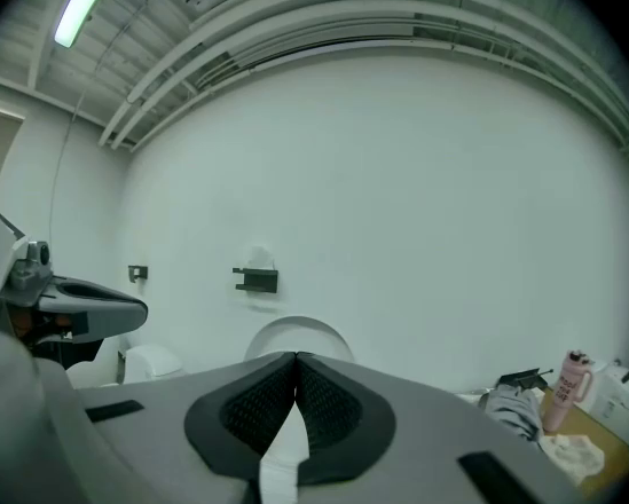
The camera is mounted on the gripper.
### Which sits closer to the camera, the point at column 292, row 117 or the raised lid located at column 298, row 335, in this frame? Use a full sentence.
Comparing how far the point at column 292, row 117 and the raised lid located at column 298, row 335 are from the camera, the nearer is the raised lid located at column 298, row 335.

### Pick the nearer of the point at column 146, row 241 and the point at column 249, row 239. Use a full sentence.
From the camera's viewpoint, the closer of the point at column 146, row 241 and the point at column 249, row 239 is the point at column 249, row 239.

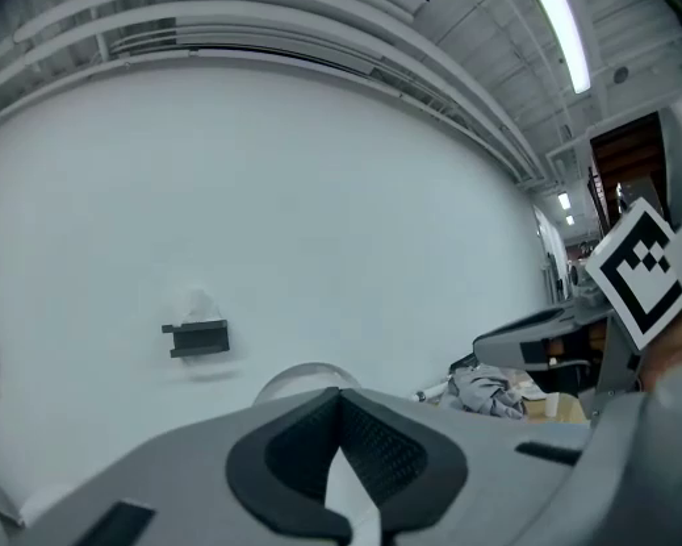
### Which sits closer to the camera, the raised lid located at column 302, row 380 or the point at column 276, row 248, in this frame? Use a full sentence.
Comparing how far the raised lid located at column 302, row 380 and the point at column 276, row 248 are from the camera, the nearer is the raised lid located at column 302, row 380.

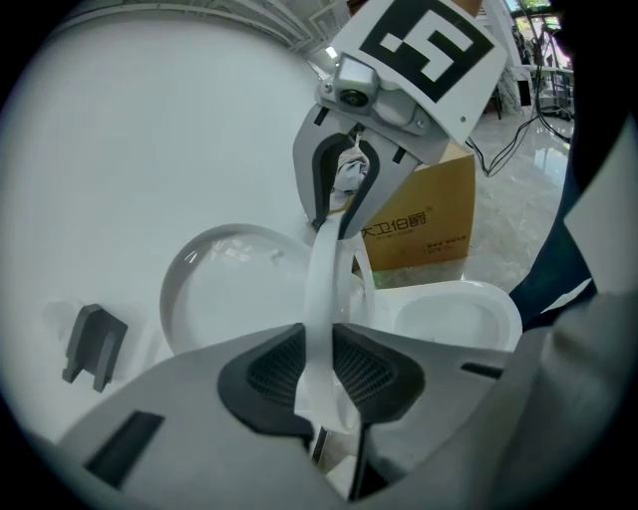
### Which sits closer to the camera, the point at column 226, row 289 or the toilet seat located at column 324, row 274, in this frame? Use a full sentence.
Comparing how far the point at column 226, row 289 and the toilet seat located at column 324, row 274 are from the camera, the nearer is the toilet seat located at column 324, row 274.

